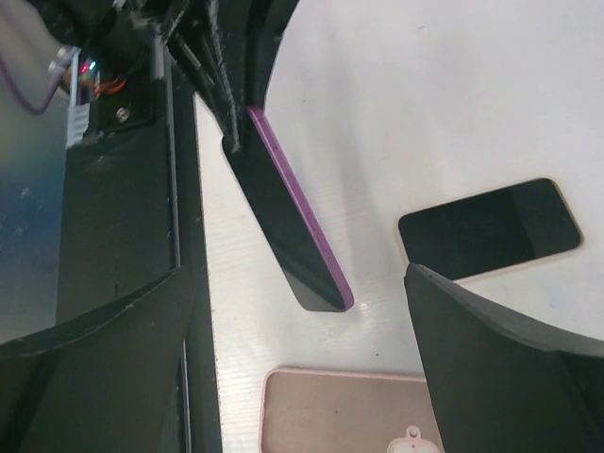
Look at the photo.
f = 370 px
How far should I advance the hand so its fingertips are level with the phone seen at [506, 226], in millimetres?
126 mm
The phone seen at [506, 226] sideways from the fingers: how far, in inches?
7.1 in to the right
